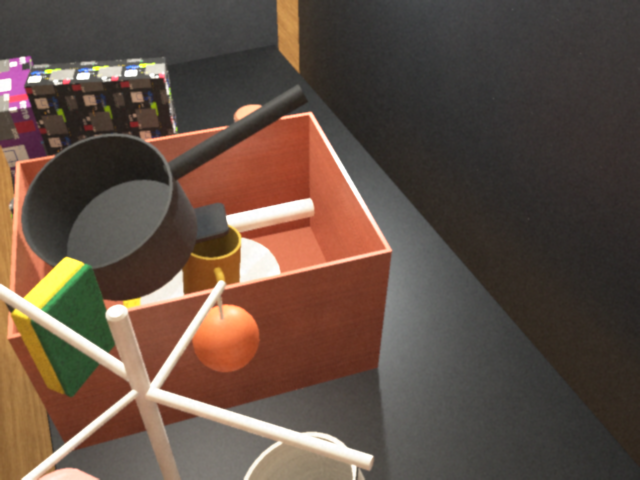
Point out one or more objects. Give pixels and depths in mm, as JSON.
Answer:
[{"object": "sponge", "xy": [74, 310], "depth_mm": 449}, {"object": "ball", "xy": [226, 339], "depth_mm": 509}]

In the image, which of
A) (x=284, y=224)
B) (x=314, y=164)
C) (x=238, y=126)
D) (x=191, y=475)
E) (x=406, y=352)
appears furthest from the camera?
(x=284, y=224)

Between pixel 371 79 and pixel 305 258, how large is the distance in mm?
468

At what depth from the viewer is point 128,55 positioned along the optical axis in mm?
1399

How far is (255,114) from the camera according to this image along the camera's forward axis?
67.0 cm

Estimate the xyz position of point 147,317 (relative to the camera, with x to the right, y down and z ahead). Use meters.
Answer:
(-0.177, 0.080, 0.641)

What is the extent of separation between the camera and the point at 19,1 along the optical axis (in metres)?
1.24

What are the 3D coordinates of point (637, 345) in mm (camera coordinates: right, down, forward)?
(403, 134, 791)

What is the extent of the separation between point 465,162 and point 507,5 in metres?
0.27

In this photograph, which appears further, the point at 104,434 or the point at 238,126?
the point at 104,434

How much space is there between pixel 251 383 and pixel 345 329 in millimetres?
136

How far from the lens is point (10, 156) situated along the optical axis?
935 millimetres

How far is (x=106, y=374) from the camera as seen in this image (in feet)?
2.23

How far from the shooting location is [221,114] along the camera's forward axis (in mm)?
1300

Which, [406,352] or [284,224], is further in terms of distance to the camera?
[284,224]

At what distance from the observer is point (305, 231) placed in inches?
40.74

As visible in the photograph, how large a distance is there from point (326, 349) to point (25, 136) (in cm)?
54.9

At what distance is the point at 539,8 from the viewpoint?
783 millimetres
